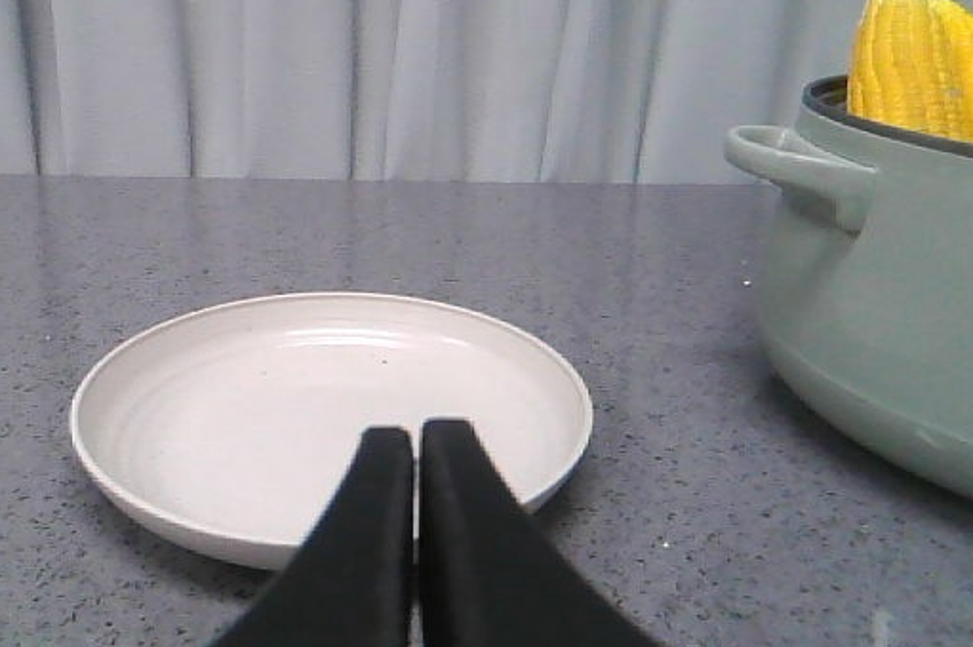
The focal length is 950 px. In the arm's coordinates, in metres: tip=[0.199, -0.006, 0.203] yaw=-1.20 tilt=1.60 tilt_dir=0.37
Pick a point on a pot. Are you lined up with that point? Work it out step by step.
Pot: at (901, 280)
Where the gripper would land if lowered vertically: below the picture
Error right in the picture: about 0.176 m
Error up in the picture: about 0.203 m
Picture right, in the arm's axes = (cos(yaw), sin(yaw)) = (cos(-1.20), sin(-1.20)) = (0.362, -0.932)
Picture up, in the arm's axes = (-sin(yaw), cos(yaw)) = (0.932, 0.362)
Move = error right * picture right + error up * picture up = 0.176 * (0.362, -0.932) + 0.203 * (0.932, 0.362) = (0.253, -0.091) m
Target = tip + move = (0.199, -0.006) + (0.253, -0.091) = (0.452, -0.097) m
Length of the move = sqrt(0.253^2 + (-0.091)^2) = 0.269 m
Lined up (within 0.02 m)? 0.269 >= 0.02, so no
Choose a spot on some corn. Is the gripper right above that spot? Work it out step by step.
Corn: at (901, 78)
Where the gripper would land if lowered vertically: below the picture
Error right in the picture: about 0.213 m
Error up in the picture: about 0.296 m
Picture right, in the arm's axes = (cos(yaw), sin(yaw)) = (cos(-1.20), sin(-1.20)) = (0.362, -0.932)
Picture up, in the arm's axes = (-sin(yaw), cos(yaw)) = (0.932, 0.362)
Move = error right * picture right + error up * picture up = 0.213 * (0.362, -0.932) + 0.296 * (0.932, 0.362) = (0.353, -0.091) m
Target = tip + move = (0.199, -0.006) + (0.353, -0.091) = (0.552, -0.097) m
Length of the move = sqrt(0.353^2 + (-0.091)^2) = 0.365 m
Lined up (within 0.02 m)? 0.365 >= 0.02, so no
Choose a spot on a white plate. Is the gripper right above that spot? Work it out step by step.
White plate: at (219, 423)
Where the gripper would land if lowered vertically: below the picture
Error right in the picture: about -0.069 m
Error up in the picture: about 0.232 m
Picture right, in the arm's axes = (cos(yaw), sin(yaw)) = (cos(-1.20), sin(-1.20)) = (0.362, -0.932)
Picture up, in the arm's axes = (-sin(yaw), cos(yaw)) = (0.932, 0.362)
Move = error right * picture right + error up * picture up = -0.069 * (0.362, -0.932) + 0.232 * (0.932, 0.362) = (0.191, 0.148) m
Target = tip + move = (0.199, -0.006) + (0.191, 0.148) = (0.390, 0.142) m
Length of the move = sqrt(0.191^2 + 0.148^2) = 0.242 m
Lined up (within 0.02 m)? 0.242 >= 0.02, so no
